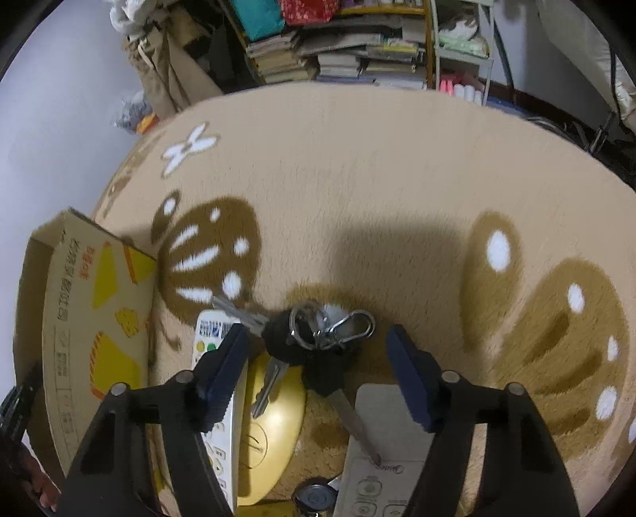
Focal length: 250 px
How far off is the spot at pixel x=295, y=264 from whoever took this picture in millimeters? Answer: About 161 mm.
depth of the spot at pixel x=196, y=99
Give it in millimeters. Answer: About 779 mm.
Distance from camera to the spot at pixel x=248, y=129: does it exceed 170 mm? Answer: Yes.
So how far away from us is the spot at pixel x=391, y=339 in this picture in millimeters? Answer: About 105 mm.
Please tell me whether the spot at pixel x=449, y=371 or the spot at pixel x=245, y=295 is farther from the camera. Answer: The spot at pixel x=245, y=295.
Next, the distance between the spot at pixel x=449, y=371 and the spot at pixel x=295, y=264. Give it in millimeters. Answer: About 114 mm.
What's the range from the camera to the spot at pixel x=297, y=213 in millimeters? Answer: About 175 mm.
